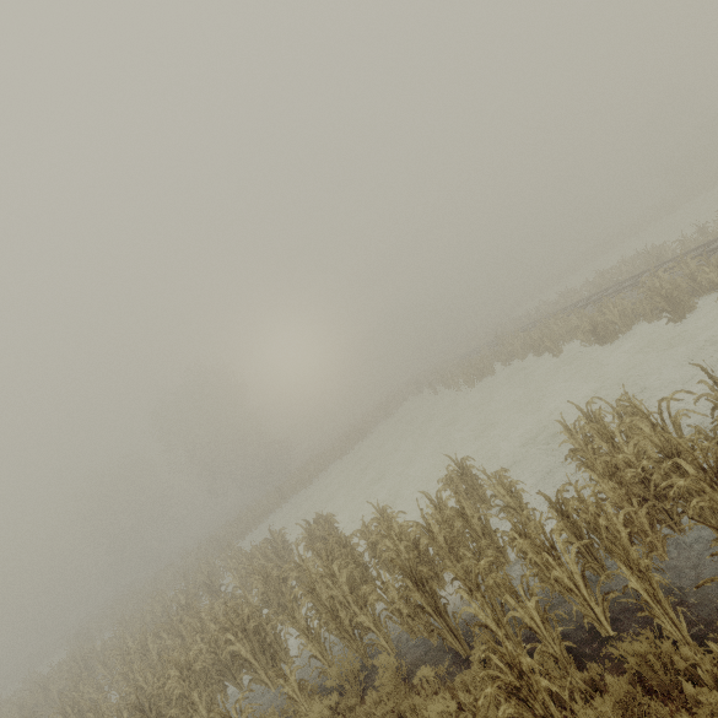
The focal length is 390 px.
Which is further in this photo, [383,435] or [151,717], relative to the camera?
[383,435]

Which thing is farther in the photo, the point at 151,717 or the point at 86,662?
the point at 86,662

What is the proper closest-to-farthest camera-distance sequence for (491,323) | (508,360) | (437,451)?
(437,451) < (508,360) < (491,323)

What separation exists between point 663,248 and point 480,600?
24.2 meters

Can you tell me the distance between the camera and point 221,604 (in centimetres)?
1327

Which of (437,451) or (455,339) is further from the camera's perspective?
(455,339)

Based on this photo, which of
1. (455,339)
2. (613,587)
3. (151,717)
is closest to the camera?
(613,587)

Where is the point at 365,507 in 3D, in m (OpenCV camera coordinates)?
(0.31, 7.08, 18.32)

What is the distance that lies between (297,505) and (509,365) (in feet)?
63.1

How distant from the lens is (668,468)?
16.8 feet

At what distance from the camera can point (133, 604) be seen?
33.3 metres

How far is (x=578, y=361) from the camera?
17.7m

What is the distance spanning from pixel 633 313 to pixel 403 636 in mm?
15165

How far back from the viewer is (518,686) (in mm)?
3738

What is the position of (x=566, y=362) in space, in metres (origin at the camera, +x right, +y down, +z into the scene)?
(10.14, 0.24, 18.86)

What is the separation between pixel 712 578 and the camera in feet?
10.6

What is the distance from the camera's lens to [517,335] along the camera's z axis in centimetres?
2585

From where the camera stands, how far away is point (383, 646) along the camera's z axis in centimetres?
715

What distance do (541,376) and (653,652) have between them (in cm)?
1688
